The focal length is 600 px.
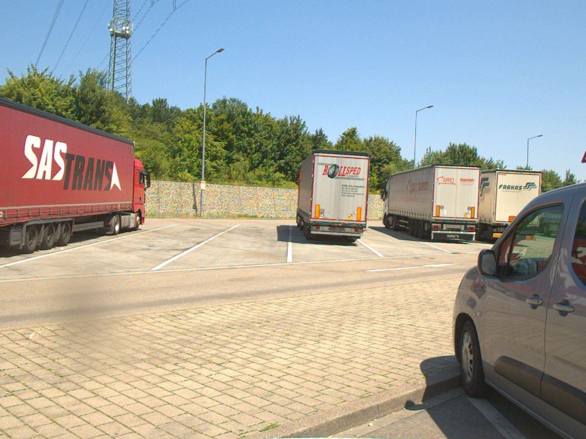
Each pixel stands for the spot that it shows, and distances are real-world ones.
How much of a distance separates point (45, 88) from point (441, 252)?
32.9 m

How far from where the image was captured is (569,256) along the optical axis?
3741 mm

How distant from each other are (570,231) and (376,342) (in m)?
3.23

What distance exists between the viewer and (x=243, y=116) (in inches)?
2279

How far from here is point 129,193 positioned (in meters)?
27.5

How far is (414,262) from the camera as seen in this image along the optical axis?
63.7 ft

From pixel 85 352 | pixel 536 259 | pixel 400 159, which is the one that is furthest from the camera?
pixel 400 159

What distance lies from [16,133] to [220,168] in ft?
119

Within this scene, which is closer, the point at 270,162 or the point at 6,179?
the point at 6,179

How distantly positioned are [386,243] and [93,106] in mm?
26875

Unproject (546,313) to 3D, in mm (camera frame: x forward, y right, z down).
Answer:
(3826, 1619, 574)

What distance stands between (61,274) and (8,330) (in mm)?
7891

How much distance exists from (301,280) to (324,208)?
1337 cm

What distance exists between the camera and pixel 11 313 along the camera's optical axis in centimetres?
851

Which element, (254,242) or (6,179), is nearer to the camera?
(6,179)

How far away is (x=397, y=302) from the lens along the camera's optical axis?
9651 mm

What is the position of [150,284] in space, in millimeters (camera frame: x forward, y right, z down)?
(12387, -2916, 1266)

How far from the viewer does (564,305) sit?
358 cm

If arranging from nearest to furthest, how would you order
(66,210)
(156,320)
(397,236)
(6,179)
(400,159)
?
(156,320) < (6,179) < (66,210) < (397,236) < (400,159)

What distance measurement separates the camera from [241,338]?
6692mm

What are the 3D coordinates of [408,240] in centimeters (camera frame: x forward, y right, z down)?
(3213, 620, 108)

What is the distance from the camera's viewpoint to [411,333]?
729 centimetres

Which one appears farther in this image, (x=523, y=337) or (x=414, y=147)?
(x=414, y=147)
